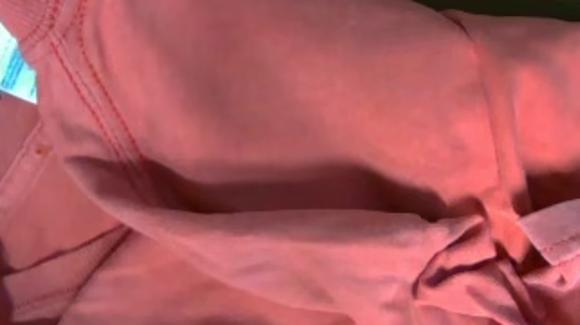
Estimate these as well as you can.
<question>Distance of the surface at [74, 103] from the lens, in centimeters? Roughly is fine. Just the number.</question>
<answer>19</answer>
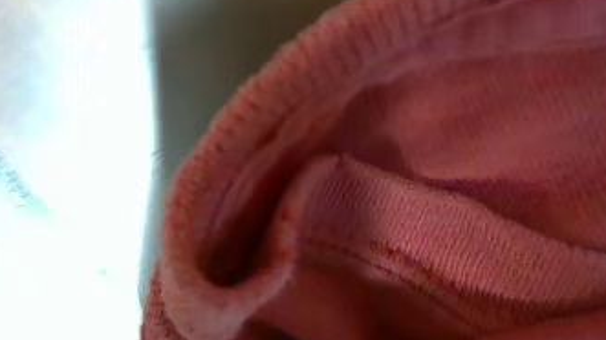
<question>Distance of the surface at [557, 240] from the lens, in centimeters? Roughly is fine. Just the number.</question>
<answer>8</answer>
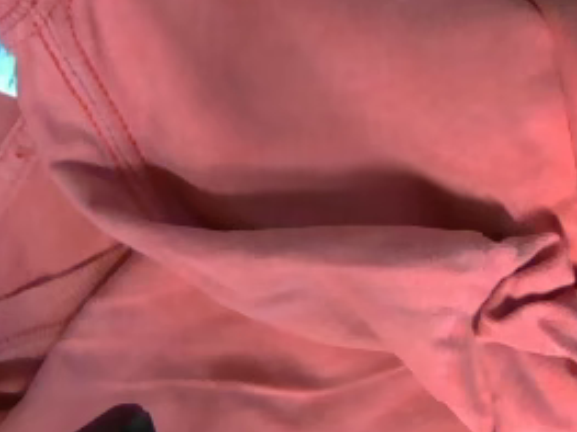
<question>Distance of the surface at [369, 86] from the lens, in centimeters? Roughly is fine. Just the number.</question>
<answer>18</answer>
